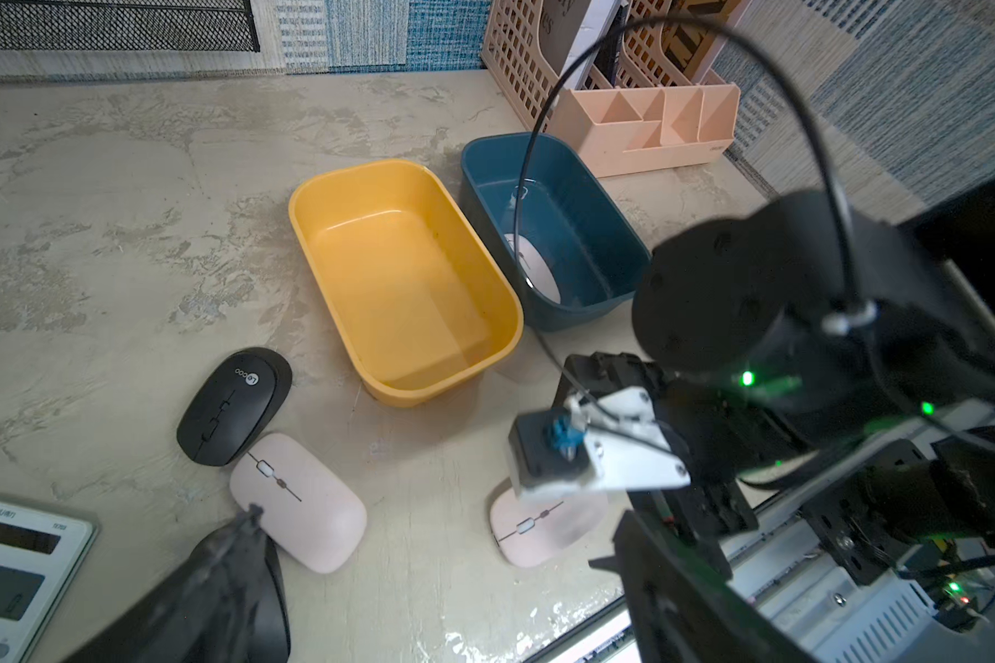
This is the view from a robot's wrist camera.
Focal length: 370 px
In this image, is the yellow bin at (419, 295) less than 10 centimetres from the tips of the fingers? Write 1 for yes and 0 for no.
0
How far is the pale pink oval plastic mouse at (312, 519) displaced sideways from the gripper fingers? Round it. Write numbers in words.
left ten centimetres
